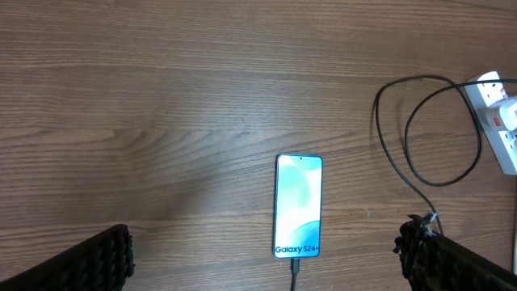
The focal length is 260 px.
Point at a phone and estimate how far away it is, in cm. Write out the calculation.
Pixel: (299, 168)
Endpoints: (296, 257), (300, 155)
Apparent span = sqrt((300 - 296)^2 + (257 - 155)^2) = 102 px
Physical span: about 15.6 cm
Depth = focal length * physical span / apparent span = 260 * 15.6 / 102 = 39.8 cm
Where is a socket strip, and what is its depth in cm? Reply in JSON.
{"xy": [487, 93], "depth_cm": 47.8}
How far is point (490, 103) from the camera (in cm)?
47.9
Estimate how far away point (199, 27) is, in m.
0.389
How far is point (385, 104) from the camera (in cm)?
46.1
